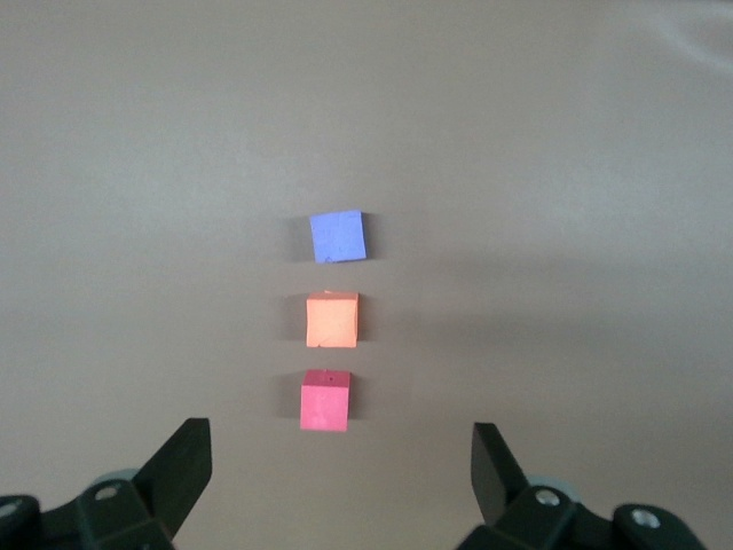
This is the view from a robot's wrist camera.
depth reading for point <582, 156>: 59 centimeters.
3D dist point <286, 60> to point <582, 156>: 41 centimeters.
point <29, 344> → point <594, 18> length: 87 centimeters.
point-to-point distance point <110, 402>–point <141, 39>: 49 centimeters.
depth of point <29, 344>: 60 centimeters.
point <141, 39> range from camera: 56 centimeters.
